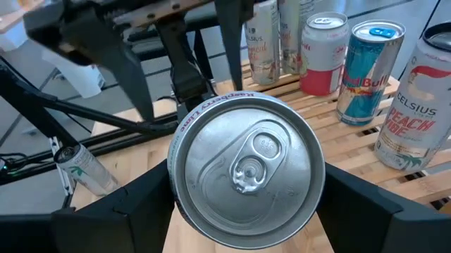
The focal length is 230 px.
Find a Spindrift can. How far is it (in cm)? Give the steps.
Pixel: (246, 168)
Opposite edges: (173, 190), (321, 150)
Apparent span = sqrt((321 - 173)^2 + (190 - 150)^2) = 153 px
Actual span ≈ 5.9 cm
Depth = focal length * actual span / apparent span = 230 * 5.9 / 153 = 8.9 cm
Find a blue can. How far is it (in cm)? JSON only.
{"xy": [376, 39], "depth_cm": 24.5}
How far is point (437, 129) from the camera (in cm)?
21.9
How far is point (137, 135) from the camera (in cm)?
66.3
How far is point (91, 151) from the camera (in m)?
0.65
